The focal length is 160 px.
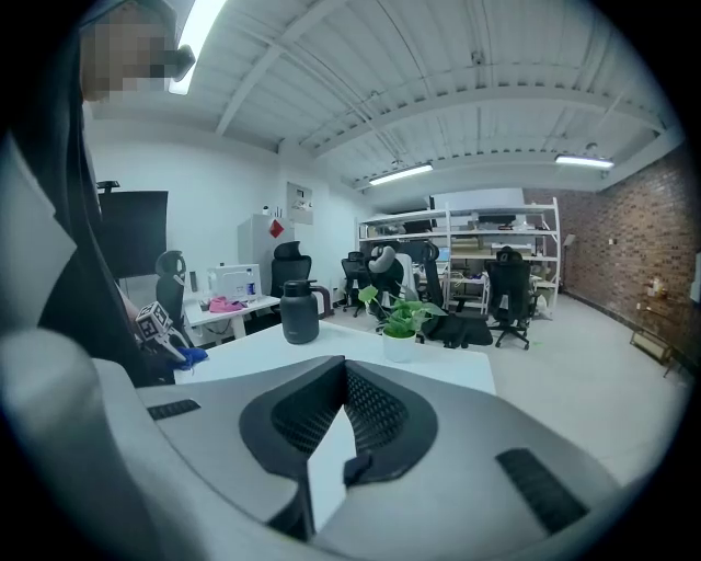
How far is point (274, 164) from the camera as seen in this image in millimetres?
2015

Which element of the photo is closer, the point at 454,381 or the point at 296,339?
the point at 454,381

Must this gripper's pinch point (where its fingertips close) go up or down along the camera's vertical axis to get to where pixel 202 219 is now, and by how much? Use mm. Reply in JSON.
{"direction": "up", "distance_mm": 674}

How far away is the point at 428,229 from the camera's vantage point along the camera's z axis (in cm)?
523.3

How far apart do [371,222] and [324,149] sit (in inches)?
73.28

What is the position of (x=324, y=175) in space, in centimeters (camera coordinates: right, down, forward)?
(-41.3, -173.6, 260.6)

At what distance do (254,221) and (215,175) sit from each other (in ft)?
2.959

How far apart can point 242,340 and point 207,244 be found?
161.9 cm

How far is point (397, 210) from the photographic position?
4.523 metres

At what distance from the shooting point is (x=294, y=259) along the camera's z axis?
148.7 cm

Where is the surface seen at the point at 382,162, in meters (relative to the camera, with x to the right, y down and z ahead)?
(0.667, -2.191, 2.807)

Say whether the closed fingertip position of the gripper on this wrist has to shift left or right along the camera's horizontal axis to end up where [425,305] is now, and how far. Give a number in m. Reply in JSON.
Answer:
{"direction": "right", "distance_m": 0.225}

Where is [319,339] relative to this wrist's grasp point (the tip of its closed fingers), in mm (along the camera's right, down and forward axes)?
(-102, 184, 479)

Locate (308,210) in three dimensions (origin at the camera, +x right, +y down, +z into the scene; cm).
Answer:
(-61.6, -99.1, 240.0)

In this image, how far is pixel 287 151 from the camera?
2024 millimetres

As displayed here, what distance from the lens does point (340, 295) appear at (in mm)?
3301

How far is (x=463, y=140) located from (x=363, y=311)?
3412 millimetres

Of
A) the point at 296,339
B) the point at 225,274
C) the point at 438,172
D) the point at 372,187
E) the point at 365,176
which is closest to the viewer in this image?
the point at 296,339

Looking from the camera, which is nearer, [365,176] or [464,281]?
[464,281]

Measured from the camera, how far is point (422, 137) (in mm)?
1971

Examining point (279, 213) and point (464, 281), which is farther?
point (464, 281)

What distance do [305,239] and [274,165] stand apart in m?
1.194

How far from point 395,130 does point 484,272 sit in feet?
8.752

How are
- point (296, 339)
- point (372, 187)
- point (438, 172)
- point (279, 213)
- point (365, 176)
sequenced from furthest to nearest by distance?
point (372, 187), point (365, 176), point (438, 172), point (279, 213), point (296, 339)

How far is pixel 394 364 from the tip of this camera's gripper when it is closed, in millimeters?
392

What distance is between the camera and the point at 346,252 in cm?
344.9

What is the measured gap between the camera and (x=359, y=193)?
376.4 cm
